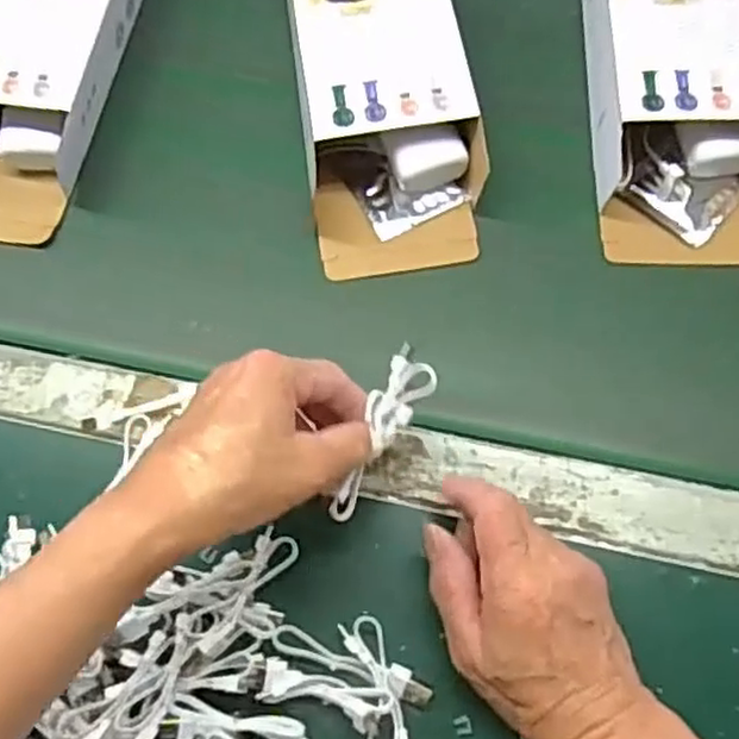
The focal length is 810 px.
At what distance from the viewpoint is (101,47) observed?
509 millimetres

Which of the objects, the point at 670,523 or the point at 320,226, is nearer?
the point at 670,523

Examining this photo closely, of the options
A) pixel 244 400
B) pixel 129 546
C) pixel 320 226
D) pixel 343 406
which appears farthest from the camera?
pixel 320 226

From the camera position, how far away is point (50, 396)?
1.506 feet

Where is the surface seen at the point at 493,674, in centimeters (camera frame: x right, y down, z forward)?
(5.3, 13.1, 35.2)

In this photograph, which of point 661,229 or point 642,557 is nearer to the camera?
point 642,557

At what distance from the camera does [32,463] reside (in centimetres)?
44.5

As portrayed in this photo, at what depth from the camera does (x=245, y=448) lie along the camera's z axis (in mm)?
321

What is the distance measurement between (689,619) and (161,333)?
346mm

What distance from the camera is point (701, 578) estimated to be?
0.403 meters

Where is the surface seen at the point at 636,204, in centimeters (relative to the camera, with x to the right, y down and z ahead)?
(16.2, -10.1, 48.4)

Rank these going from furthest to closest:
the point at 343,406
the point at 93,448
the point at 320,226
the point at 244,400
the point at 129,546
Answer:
the point at 320,226 → the point at 93,448 → the point at 343,406 → the point at 244,400 → the point at 129,546

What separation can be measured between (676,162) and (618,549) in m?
0.243

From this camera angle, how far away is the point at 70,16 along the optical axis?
0.494m

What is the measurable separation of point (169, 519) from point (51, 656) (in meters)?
0.062

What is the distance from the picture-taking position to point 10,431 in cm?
45.1

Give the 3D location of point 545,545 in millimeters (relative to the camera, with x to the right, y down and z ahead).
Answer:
(78, 78, 360)

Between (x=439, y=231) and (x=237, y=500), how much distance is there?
24.2 centimetres

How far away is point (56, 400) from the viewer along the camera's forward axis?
18.02 inches

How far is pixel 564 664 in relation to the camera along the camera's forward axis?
1.137 feet

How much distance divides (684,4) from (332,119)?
22.7 centimetres

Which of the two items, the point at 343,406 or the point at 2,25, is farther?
the point at 2,25

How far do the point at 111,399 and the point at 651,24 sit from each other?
386 mm
